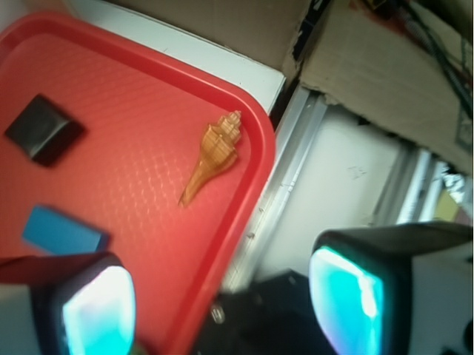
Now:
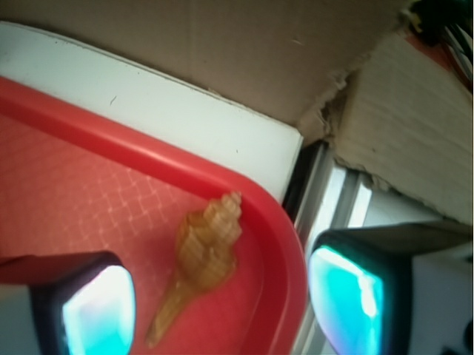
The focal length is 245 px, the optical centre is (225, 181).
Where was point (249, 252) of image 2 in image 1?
[244, 142]
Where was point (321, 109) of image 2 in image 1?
[292, 53]
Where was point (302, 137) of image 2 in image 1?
[285, 78]
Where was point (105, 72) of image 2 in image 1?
[161, 33]
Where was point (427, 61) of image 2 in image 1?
[380, 29]
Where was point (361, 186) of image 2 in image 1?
[319, 103]
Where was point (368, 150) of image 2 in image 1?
[323, 79]
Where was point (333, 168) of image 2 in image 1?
[300, 90]
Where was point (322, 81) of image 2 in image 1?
[288, 31]
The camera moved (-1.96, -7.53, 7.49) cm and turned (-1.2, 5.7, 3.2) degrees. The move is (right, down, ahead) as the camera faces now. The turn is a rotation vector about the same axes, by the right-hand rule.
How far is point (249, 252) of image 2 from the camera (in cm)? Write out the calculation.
Same point in image 1: (244, 142)
Lens distortion: small
With the camera's turn undone = (244, 142) rotated by (1.2, -5.7, -3.2) degrees = (217, 136)
Shift in y = 136 − 252 = -116 px
Pixels from centre = 136 − 181 = -45 px
Depth = (focal length × move down − pixels from centre × move ahead) ÷ shift = (245 × (-7.53) − (-45) × 7.49) ÷ (-116) = (-1844.85 − (-337.05)) ÷ (-116) = -1507.8 ÷ (-116) = 13.0 cm
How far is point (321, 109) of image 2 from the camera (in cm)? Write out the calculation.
Same point in image 1: (292, 53)
Lens distortion: small
With the camera's turn undone = (292, 53) rotated by (1.2, -5.7, -3.2) degrees = (260, 46)
Shift in y = 46 − 109 = -63 px
Pixels from centre = 46 − 181 = -135 px
Depth = (focal length × move down − pixels from centre × move ahead) ÷ shift = (245 × (-7.53) − (-135) × 7.49) ÷ (-63) = (-1844.85 − (-1011.15)) ÷ (-63) = -833.7 ÷ (-63) = 13.2 cm
